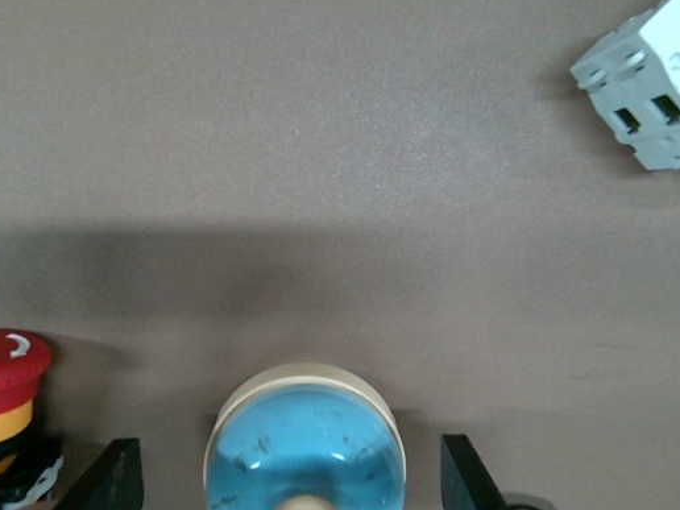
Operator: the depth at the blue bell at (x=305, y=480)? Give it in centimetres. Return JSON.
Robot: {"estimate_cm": 13.2}
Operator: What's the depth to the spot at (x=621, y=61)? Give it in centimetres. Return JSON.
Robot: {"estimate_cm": 13.9}
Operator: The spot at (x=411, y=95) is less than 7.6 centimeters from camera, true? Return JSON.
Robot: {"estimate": false}
